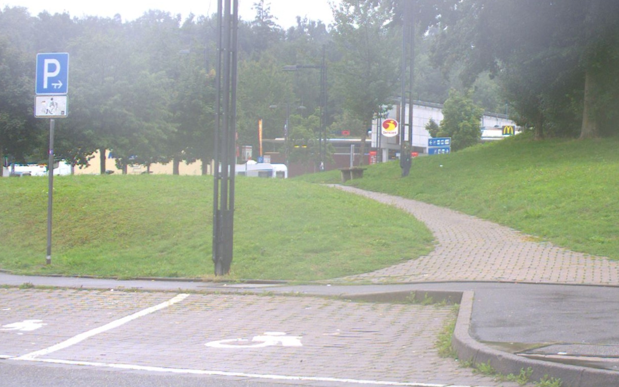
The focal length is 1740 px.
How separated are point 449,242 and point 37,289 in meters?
6.68

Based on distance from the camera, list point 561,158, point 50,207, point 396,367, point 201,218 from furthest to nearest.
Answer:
1. point 561,158
2. point 50,207
3. point 201,218
4. point 396,367

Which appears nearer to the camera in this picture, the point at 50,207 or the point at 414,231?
the point at 414,231

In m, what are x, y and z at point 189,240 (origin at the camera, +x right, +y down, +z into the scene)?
(-1.83, 0.71, 26.77)

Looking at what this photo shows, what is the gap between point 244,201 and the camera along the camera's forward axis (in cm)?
2881

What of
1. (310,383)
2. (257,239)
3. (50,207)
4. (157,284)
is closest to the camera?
(310,383)

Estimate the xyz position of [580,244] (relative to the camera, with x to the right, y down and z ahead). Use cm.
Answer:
(397, 75, 2537)

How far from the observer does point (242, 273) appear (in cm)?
2330

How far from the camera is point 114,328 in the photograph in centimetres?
1734

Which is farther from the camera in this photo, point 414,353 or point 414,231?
point 414,231

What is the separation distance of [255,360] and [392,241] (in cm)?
1083

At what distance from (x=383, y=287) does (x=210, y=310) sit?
2691 mm

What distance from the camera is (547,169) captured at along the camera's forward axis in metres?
38.9

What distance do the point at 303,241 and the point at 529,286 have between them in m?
6.38

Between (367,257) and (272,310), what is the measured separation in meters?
5.51

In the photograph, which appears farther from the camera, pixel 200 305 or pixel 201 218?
pixel 201 218

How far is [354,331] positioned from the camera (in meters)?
16.7

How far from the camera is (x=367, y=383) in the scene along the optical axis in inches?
509

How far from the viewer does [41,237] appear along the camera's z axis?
2880 cm

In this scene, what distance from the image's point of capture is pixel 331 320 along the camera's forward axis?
1766 cm

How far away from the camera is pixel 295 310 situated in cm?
1887

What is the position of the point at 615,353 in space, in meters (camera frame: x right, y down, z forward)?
(2.30, 1.20, 13.05)

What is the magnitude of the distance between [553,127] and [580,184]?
788 inches
